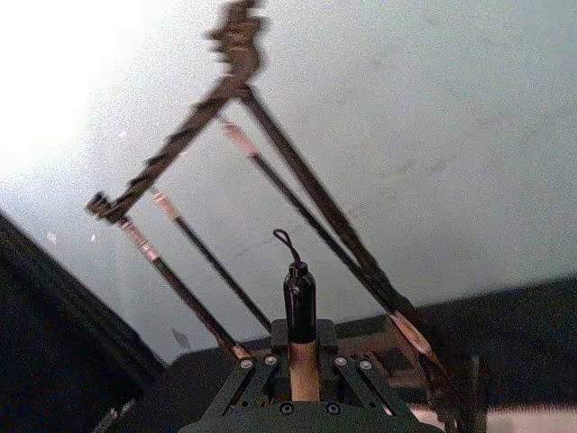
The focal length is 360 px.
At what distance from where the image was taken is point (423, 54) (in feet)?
1.028

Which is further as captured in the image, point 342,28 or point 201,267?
point 201,267

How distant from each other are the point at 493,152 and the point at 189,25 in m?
0.352

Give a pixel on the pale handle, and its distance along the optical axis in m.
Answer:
(304, 366), 0.147 m

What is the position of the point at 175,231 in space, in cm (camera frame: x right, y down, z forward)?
(-20.1, 2.6, 64.4)

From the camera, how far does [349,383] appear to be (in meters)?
0.122

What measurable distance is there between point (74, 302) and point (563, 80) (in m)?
1.114

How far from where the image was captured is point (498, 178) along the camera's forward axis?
34.2 cm

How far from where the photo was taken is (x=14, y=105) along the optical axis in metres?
0.655

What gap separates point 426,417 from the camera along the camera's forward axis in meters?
0.329

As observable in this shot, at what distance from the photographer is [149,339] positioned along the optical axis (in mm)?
1008

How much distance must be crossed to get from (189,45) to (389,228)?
32.4 cm

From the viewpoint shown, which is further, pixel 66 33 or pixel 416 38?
pixel 66 33

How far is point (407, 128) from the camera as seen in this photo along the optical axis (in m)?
0.356

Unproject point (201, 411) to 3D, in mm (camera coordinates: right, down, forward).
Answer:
(-152, 350, 633)

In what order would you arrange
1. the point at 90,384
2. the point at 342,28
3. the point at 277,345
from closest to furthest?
1. the point at 277,345
2. the point at 342,28
3. the point at 90,384

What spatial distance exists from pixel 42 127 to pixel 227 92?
597 mm

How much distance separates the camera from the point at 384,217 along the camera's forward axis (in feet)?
1.401
